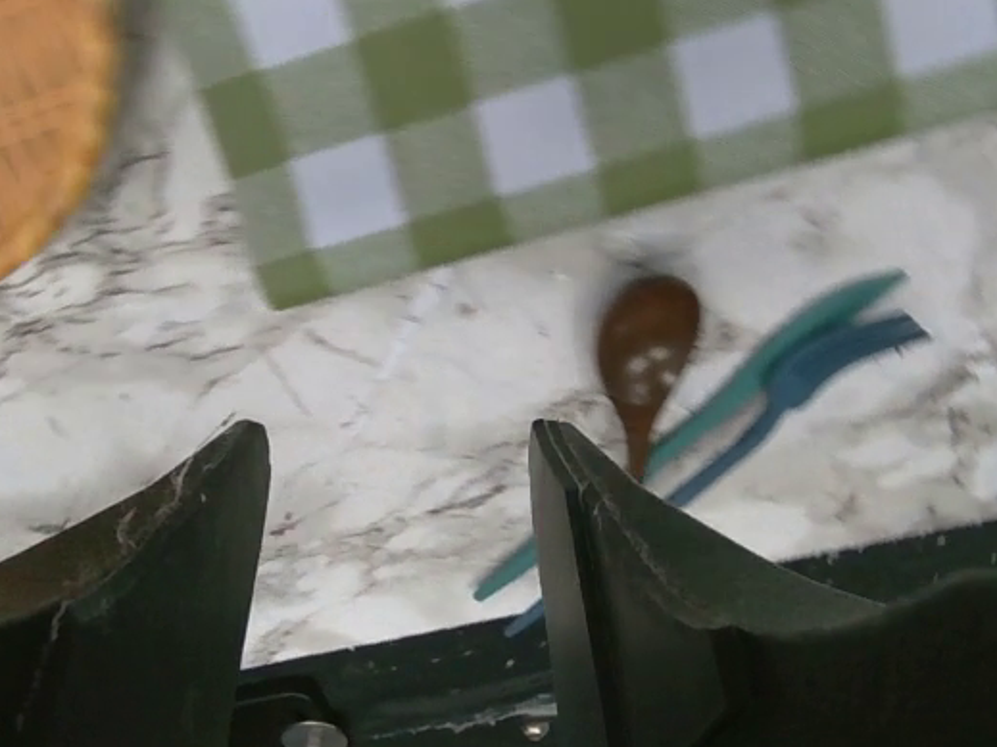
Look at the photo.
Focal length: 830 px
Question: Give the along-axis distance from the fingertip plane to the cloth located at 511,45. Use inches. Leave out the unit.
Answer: 4.1

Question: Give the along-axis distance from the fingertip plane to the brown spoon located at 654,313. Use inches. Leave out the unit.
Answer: 3.0

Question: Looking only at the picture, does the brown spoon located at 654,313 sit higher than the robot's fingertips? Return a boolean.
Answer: true

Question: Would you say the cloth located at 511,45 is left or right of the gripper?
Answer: right

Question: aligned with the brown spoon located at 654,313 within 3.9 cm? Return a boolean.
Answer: false

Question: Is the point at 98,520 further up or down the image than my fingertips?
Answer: down

